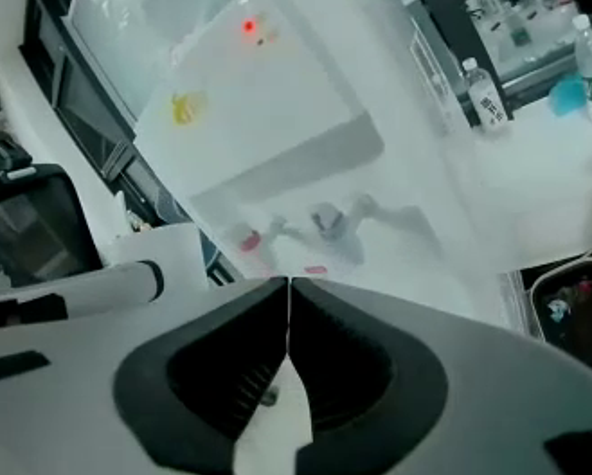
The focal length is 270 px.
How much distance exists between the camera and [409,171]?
163 mm

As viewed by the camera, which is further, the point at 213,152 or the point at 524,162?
the point at 524,162

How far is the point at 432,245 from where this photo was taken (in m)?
0.238

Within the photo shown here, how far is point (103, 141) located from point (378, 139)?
2404 millimetres

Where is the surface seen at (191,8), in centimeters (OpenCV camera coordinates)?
(-10.8, -22.0, 19.4)

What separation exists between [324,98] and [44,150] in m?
2.616

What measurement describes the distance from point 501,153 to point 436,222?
56.9 cm

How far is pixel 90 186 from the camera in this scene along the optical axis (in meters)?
1.950

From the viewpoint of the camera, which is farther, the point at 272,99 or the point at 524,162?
the point at 524,162

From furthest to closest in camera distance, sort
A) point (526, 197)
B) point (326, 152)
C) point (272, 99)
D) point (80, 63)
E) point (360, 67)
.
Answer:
point (80, 63) > point (526, 197) > point (326, 152) > point (272, 99) > point (360, 67)

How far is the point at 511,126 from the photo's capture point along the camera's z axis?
21.61 inches

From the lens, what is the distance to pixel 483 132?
1.997 ft

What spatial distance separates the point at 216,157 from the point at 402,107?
0.517 feet

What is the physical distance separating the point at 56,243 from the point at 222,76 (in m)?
0.759

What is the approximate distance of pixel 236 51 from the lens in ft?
0.458

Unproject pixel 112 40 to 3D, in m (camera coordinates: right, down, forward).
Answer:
(-0.998, -0.962, 1.003)

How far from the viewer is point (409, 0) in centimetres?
50.7

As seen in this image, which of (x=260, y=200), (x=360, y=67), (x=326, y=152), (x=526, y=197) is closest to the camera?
(x=360, y=67)

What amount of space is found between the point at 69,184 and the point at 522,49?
1.488 meters

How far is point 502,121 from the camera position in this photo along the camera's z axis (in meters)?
0.495

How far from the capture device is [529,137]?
0.503 meters

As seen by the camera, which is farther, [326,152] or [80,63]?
[80,63]

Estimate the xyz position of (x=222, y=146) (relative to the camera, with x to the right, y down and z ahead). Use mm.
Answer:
(-61, -72, 208)
